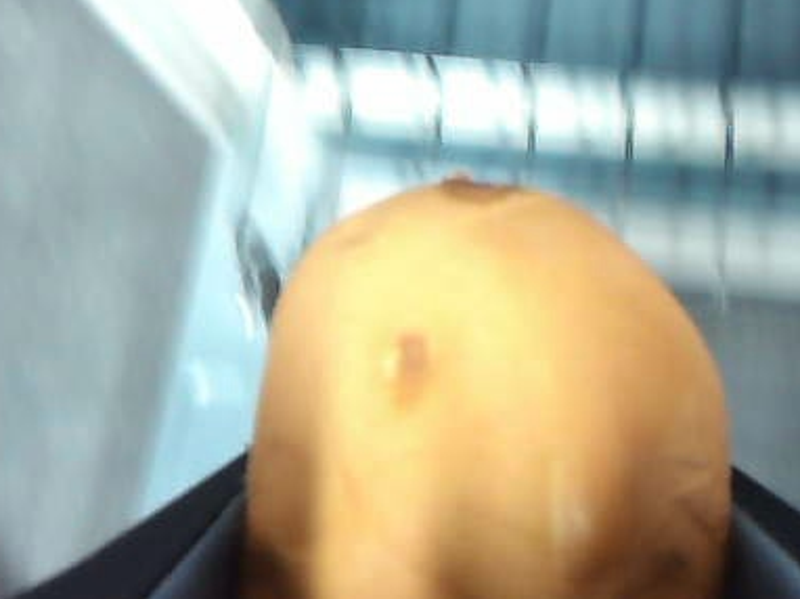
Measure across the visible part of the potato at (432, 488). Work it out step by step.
Real size ≈ 5.3 cm
Edges: (250, 480), (727, 503)
Apparent size = √((727 - 250)² + (503 - 480)²) = 478 px
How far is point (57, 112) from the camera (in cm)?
32.1
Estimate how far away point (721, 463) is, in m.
0.11
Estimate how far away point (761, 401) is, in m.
0.28
